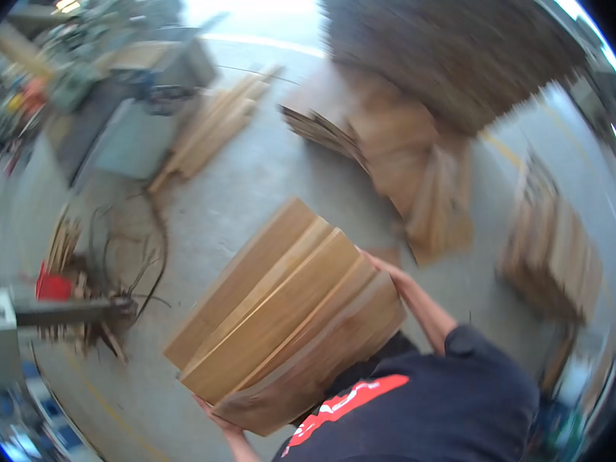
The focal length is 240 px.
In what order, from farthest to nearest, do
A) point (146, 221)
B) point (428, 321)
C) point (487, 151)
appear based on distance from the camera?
point (146, 221)
point (487, 151)
point (428, 321)

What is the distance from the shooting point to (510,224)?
1.140 meters

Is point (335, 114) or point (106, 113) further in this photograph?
point (335, 114)

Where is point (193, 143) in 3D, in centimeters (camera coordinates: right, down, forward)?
(-81.6, -63.0, 147.3)

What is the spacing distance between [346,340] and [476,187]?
1.255 meters

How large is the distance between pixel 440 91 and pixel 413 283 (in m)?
1.137

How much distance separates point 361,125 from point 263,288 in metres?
1.002

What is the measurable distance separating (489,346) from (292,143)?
1.513 meters

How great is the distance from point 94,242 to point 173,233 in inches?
36.24

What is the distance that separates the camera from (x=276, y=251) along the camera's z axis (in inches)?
19.56

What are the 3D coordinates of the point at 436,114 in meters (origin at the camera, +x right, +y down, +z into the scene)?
(0.723, -0.646, 1.065)

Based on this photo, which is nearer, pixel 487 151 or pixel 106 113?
pixel 106 113

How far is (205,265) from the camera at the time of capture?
140.7 cm

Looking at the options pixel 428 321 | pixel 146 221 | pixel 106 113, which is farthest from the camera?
pixel 146 221

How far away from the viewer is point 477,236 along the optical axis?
1.217m

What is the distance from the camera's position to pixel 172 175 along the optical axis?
58.85 inches

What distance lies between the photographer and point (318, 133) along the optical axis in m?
1.179

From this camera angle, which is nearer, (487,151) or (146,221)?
(487,151)

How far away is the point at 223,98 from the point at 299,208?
58.98 inches

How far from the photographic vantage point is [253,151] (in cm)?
150.1

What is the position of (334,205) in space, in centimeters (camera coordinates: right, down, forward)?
(17.2, -16.1, 150.9)

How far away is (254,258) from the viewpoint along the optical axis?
49.1 centimetres

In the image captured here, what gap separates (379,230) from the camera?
1.488 meters
